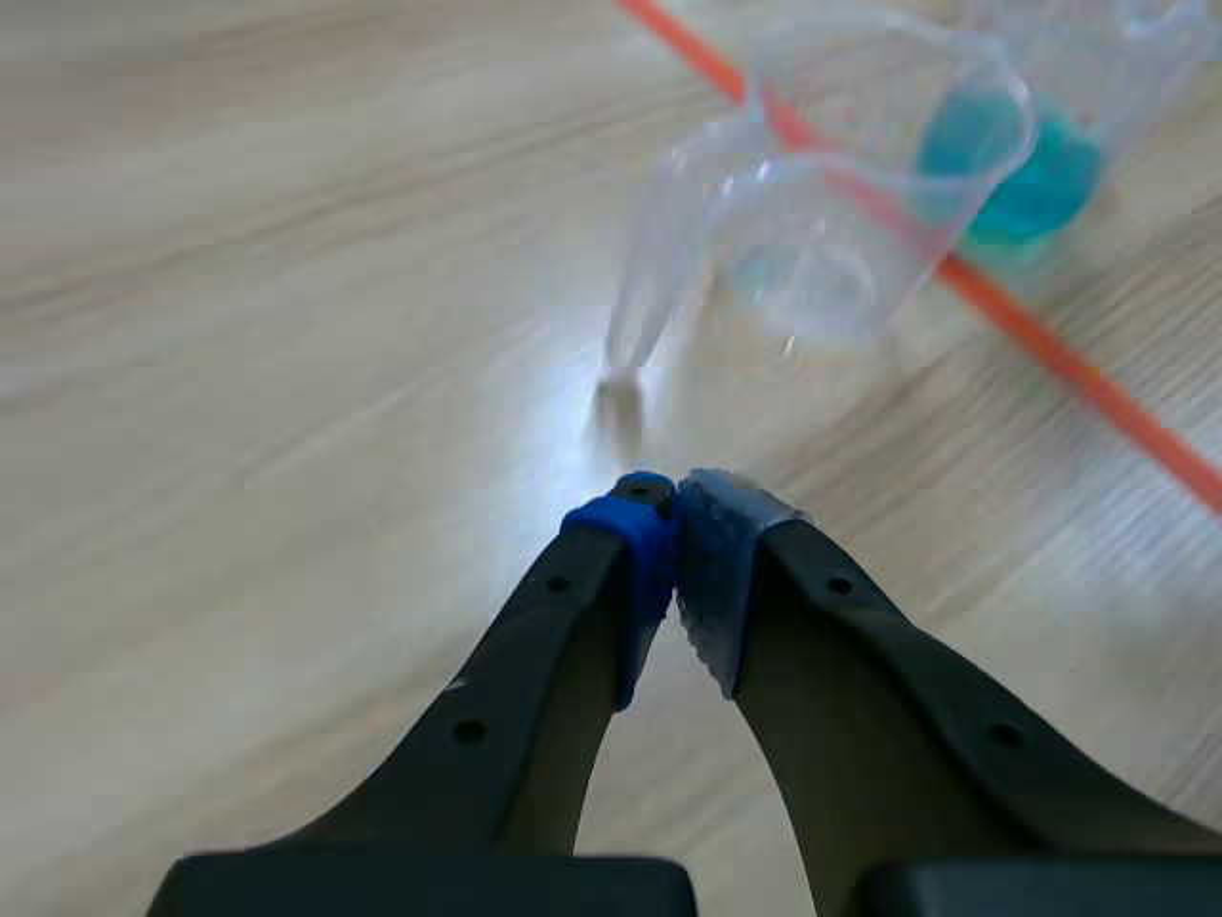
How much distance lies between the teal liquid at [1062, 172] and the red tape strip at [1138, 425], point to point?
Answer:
0.113 m
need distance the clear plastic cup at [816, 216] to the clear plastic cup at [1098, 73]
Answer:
0.204 m
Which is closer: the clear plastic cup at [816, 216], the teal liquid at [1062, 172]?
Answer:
the clear plastic cup
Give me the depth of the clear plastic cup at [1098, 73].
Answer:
0.330 m
